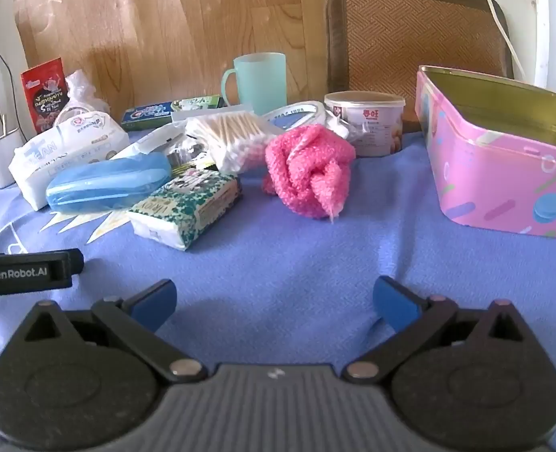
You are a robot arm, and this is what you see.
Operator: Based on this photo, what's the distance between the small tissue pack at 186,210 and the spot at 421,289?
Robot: 5.7 inches
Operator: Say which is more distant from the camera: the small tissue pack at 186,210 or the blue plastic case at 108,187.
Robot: the blue plastic case
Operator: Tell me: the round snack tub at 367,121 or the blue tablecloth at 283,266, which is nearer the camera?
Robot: the blue tablecloth
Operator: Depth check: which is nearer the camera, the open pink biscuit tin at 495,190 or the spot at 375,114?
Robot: the open pink biscuit tin at 495,190
